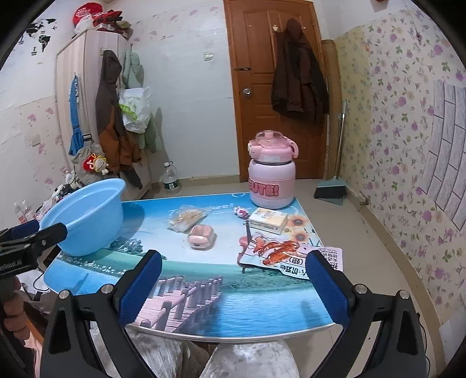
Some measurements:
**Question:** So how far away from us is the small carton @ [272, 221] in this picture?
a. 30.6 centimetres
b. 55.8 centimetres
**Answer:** a.

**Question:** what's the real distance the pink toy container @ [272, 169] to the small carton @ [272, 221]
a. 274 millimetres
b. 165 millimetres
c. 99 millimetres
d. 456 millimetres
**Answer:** c.

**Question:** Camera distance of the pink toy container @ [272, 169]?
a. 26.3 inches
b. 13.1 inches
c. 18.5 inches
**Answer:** b.

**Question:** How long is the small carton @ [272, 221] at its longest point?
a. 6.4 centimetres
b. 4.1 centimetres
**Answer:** a.

